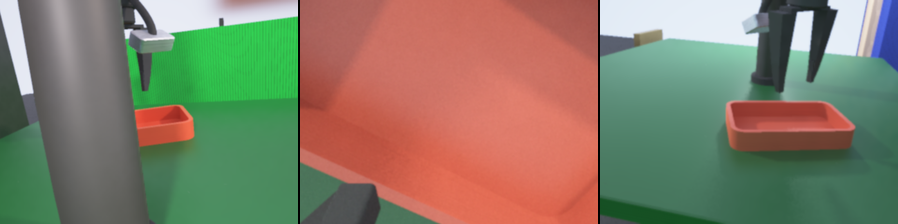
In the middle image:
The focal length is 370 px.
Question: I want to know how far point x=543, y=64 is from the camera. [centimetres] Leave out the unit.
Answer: 17.0

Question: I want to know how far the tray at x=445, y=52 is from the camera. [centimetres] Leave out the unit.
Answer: 17.2

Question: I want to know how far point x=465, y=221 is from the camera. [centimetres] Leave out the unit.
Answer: 18.4

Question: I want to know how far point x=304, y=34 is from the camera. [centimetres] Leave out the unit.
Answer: 17.3

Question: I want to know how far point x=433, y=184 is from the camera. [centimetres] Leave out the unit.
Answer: 19.2

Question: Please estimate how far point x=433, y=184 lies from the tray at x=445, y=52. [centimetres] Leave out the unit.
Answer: 6.7

